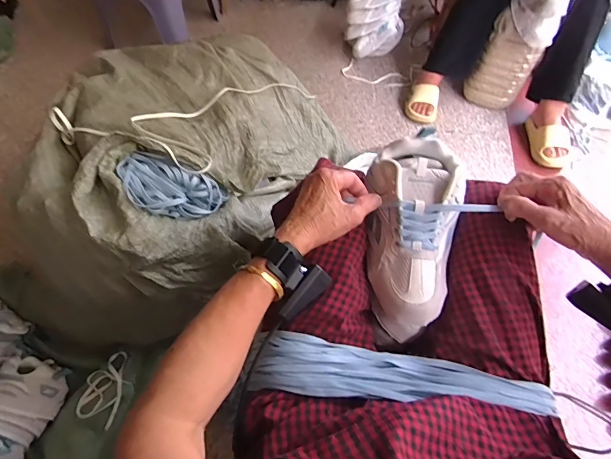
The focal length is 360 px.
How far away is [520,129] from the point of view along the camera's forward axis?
120.9 centimetres

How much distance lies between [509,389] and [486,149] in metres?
0.948

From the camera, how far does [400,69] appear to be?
1372mm

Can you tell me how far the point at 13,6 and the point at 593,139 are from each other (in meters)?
2.403

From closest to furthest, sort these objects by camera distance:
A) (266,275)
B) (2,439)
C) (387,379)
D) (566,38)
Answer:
(266,275) < (387,379) < (2,439) < (566,38)

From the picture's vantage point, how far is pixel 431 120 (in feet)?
3.984

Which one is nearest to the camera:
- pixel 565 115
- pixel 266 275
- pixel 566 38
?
pixel 266 275

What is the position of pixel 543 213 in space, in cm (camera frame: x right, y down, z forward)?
(25.6, -1.7, 39.3)

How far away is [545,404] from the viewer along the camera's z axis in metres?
0.400

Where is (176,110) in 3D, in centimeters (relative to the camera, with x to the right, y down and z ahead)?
(-26.3, -24.2, 74.3)

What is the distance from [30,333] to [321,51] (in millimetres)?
1334

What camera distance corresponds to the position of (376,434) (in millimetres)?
295

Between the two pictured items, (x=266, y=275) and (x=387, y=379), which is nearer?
(x=266, y=275)

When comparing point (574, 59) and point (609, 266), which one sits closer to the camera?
point (609, 266)

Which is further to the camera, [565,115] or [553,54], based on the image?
[565,115]

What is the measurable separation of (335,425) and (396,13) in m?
1.366

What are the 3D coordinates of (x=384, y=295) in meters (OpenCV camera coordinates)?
(0.097, 0.081, 0.446)

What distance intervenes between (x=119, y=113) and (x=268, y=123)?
299 millimetres

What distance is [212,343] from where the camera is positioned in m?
0.315

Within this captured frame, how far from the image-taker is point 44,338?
760 mm

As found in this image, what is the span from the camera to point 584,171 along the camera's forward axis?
1135 mm

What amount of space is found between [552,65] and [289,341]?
1.217 m

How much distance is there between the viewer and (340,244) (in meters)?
0.460
